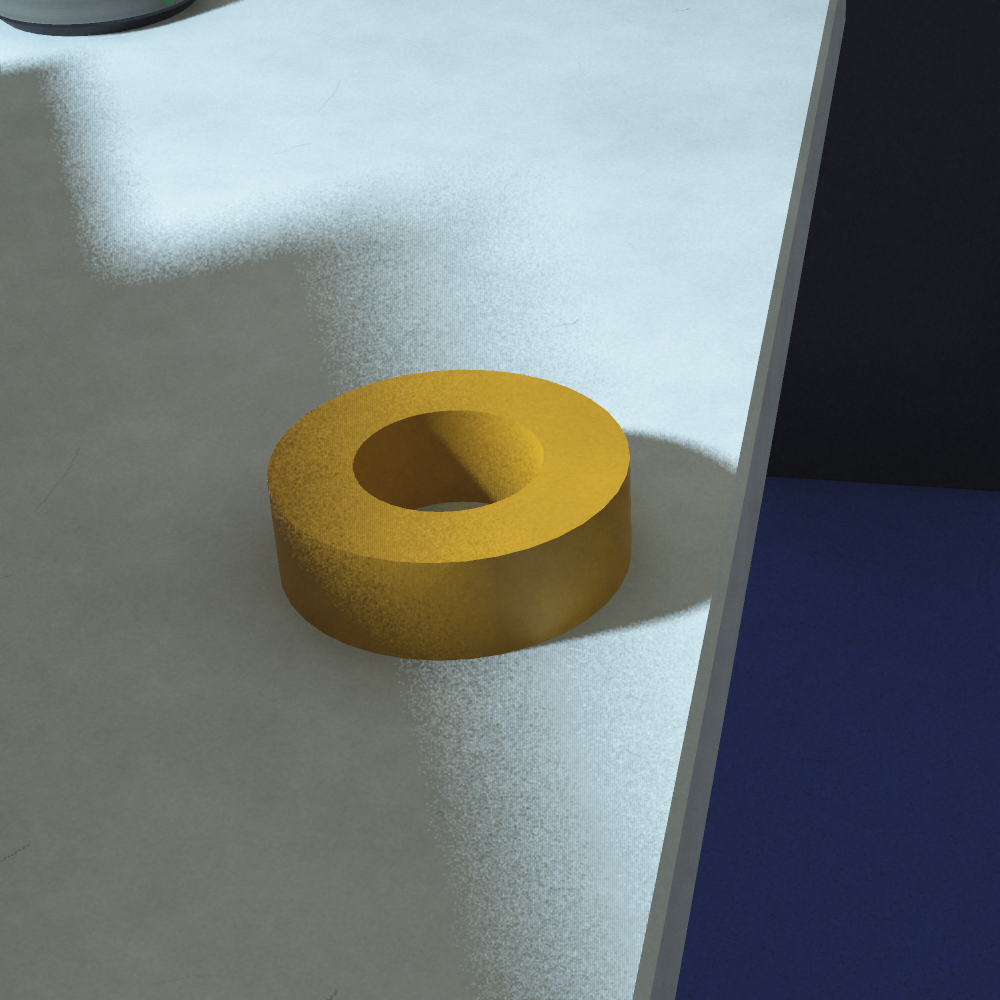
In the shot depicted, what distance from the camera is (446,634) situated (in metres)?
0.320

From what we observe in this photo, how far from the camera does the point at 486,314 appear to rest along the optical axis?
0.421 metres

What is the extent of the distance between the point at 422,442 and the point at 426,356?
0.057 meters

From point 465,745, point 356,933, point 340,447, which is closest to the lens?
point 356,933

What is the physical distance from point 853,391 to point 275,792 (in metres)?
1.470

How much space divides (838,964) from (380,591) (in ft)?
3.450

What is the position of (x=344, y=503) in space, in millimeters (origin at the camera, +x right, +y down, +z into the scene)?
(-25, 1, 328)

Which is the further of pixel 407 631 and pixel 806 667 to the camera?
pixel 806 667

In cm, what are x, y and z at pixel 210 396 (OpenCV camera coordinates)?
(-5.7, -2.0, 39.8)

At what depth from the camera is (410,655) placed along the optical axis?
323 millimetres

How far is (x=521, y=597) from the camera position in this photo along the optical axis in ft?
1.046

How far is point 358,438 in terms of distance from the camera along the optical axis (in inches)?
13.56

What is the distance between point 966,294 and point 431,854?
1439 millimetres

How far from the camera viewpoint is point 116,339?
42.0 centimetres

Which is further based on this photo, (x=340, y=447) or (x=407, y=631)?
(x=340, y=447)

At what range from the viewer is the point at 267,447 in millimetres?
380

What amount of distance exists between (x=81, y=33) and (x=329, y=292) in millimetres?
185

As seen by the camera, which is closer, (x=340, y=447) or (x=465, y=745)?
(x=465, y=745)

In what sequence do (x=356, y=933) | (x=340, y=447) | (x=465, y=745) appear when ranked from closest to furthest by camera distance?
(x=356, y=933) → (x=465, y=745) → (x=340, y=447)

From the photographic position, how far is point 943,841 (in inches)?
54.79

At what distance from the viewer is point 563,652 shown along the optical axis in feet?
1.059

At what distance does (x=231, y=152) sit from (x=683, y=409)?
168 millimetres

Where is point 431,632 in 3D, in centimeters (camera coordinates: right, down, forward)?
(-1.1, 2.1, 32.0)
